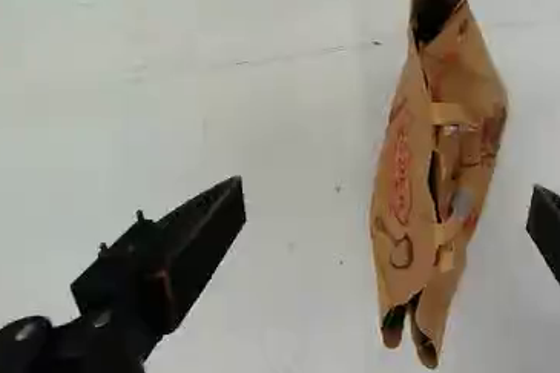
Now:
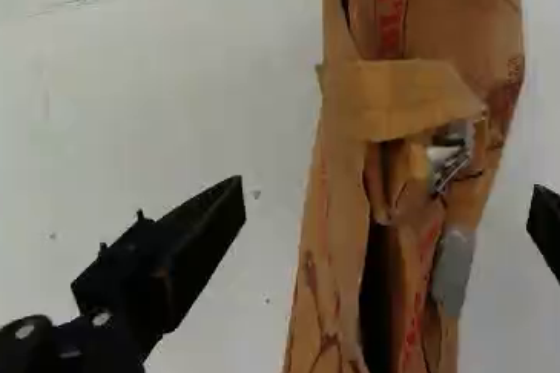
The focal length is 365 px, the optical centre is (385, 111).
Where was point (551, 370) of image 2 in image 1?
[536, 320]
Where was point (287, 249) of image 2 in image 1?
[357, 228]
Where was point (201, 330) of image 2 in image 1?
[294, 286]
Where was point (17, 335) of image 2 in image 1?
on the gripper
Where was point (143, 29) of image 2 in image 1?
[274, 83]
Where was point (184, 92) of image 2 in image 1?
[297, 123]
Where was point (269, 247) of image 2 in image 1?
[345, 227]
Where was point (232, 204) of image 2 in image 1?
on the gripper
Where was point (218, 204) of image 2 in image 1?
on the gripper
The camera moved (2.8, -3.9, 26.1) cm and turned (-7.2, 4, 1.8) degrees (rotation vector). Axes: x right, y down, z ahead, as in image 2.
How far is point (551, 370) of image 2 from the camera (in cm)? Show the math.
Same point in image 1: (536, 320)
Lens distortion: small
With the camera's turn undone = (536, 320) rotated by (7.2, -4, -1.8) degrees = (504, 255)
Disparity in y = 255 - 370 = -115 px
Pixels from centre = 255 - 111 = 144 px
Depth = (focal length * move down - pixels from centre * move ahead) / disparity = (365 * (-3.9) - 144 * 26.1) / (-115) = (-1423.5 - 3758.4) / (-115) = -5181.9 / (-115) = 45.1 cm
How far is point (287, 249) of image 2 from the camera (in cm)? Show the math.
Same point in image 1: (357, 228)
Lens distortion: small
With the camera's turn undone = (357, 228) rotated by (7.2, -4, -1.8) degrees = (335, 181)
Disparity in y = 181 - 249 = -68 px
Pixels from centre = 181 - 111 = 70 px
Depth = (focal length * move down - pixels from centre * move ahead) / disparity = (365 * (-3.9) - 70 * 26.1) / (-68) = (-1423.5 - 1827) / (-68) = -3250.5 / (-68) = 47.8 cm
